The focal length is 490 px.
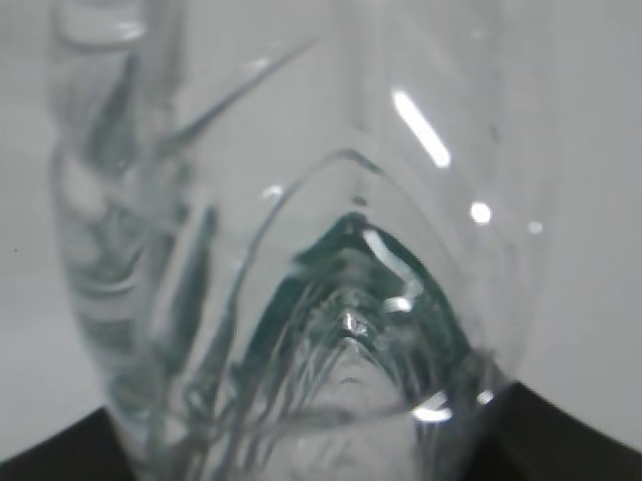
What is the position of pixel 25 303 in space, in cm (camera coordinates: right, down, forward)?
(-14.8, 4.0, 24.7)

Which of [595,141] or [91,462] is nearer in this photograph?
[91,462]

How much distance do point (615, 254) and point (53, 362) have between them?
1.262 feet

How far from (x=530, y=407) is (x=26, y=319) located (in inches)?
9.91

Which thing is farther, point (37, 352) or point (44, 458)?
point (37, 352)

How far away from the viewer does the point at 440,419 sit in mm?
96

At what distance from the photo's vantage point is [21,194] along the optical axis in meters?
0.234

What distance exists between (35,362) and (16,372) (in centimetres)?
1.1

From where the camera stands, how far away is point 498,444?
0.217ft

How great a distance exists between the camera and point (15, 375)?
0.252m

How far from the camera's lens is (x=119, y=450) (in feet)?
0.212

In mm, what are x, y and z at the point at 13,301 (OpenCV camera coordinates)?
(-150, 38, 240)

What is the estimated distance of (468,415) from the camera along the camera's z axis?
0.081 metres

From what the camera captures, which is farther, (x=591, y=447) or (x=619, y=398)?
(x=619, y=398)

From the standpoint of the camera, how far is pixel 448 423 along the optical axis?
9.1 centimetres

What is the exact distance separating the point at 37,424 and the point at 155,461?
25.8cm

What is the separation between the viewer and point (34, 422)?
0.893ft
